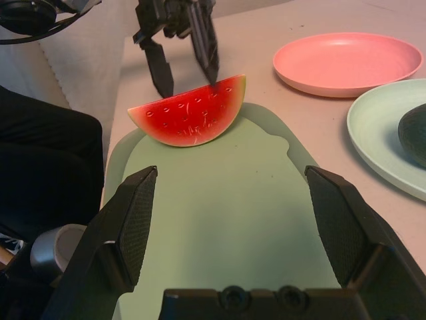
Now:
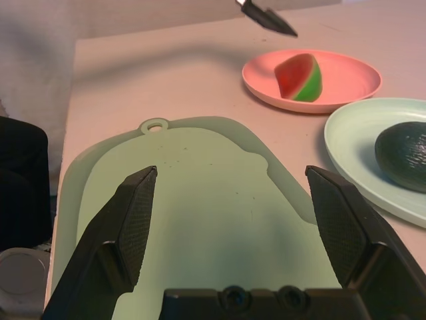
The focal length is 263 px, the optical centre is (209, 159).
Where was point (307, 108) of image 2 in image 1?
[337, 92]
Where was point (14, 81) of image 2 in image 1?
[76, 78]
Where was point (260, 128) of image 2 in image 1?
[287, 113]
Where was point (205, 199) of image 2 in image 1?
[228, 175]
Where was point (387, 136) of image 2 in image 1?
[410, 117]
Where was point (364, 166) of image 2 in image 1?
[387, 148]
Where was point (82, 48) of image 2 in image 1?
[129, 45]
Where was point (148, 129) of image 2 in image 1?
hidden
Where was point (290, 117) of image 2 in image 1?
[318, 102]
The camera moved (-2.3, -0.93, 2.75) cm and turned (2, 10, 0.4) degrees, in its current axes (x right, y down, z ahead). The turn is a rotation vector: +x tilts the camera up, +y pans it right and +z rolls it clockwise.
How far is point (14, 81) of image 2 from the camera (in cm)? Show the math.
Same point in image 1: (76, 78)
Lens distortion: small
Without the rotation = (76, 78) rotated by (-2, -10, -0.4) degrees = (13, 81)
Parallax in x = 13 - 14 = -1 px, too small to triangulate
Depth by eye: about 100.7 cm
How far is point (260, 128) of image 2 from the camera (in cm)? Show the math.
Same point in image 1: (287, 113)
Lens distortion: small
Without the rotation = (287, 113) rotated by (-2, -10, -0.4) degrees = (238, 123)
Parallax in x = 238 - 260 = -22 px
Pixels from centre = 238 - 209 = 29 px
Depth = (focal length * move right - pixels from centre * move ahead) / parallax = (263 * (-2.3) - 29 * 2.75) / (-22) = (-604.9 - 79.75) / (-22) = -684.65 / (-22) = 31.1 cm
